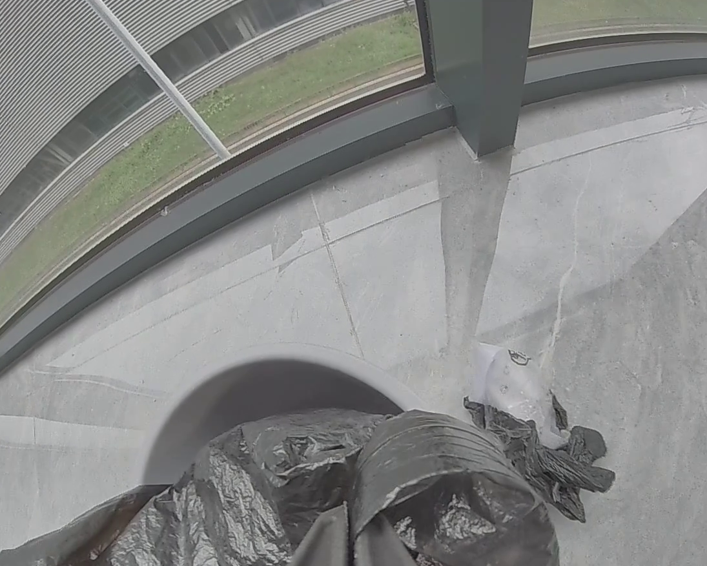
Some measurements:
pixel column 115, row 337 observed depth:
538 mm
pixel column 553, row 233-pixel column 595, row 535 closer to camera:
Pixel column 595, row 535
nearest pick (pixel column 130, row 311, pixel column 523, row 162):
Pixel column 523, row 162
